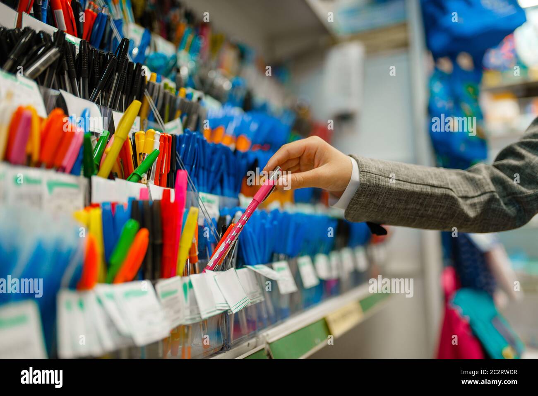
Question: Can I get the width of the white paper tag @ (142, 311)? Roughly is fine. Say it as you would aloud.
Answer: Three centimetres

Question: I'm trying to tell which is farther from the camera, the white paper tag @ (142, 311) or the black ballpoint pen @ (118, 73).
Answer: The black ballpoint pen

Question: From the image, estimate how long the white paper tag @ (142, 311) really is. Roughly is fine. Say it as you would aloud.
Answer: Six centimetres

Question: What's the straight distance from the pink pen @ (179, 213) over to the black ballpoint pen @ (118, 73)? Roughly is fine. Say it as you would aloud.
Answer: Twenty-three centimetres

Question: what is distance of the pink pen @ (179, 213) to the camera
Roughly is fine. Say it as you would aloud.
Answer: Sixty-one centimetres

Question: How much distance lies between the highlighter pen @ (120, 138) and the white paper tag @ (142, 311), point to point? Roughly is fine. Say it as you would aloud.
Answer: Twenty-one centimetres

